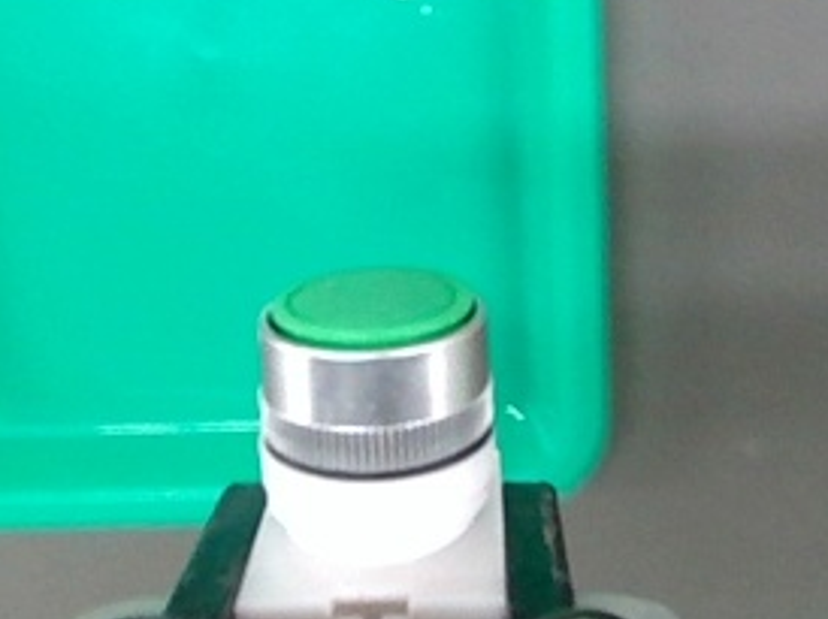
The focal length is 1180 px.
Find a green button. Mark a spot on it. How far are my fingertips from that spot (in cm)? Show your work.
Where the fingertips would meet: at (392, 603), depth ≈ 16.4 cm
Green button: at (373, 306), depth ≈ 14.8 cm
Ahead = object depth − fingertip depth = 14.8 − 16.4 = -1.6 cm
Right of the fingertips ≈ -0.1 cm
Down from the fingertips ≈ -4.4 cm
Straight-line distance = √(ahead² + right² + down²) = √((-1.6)² + (-0.1)² + (-4.4)²) = 4.7 cm
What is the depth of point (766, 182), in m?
0.408
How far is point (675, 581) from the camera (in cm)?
44.6
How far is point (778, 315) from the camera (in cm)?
41.9
